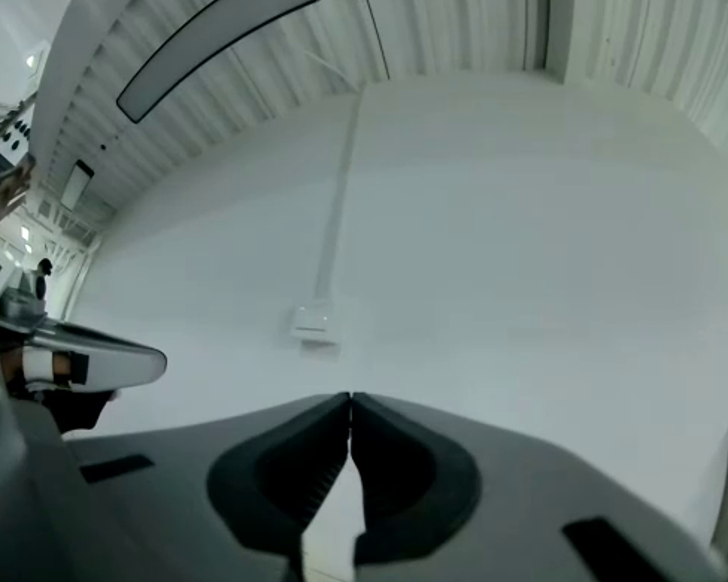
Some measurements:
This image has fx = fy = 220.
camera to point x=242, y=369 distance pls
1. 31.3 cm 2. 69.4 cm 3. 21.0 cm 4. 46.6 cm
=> 4.
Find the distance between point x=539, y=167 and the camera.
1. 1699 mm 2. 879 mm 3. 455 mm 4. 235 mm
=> 3.
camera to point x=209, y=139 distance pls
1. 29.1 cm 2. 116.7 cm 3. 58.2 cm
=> 2.
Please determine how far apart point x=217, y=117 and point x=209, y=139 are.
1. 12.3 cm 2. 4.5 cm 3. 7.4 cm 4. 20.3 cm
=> 4.
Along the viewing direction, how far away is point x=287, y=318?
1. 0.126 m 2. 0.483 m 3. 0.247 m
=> 2.
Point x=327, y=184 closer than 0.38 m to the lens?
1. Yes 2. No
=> 2.
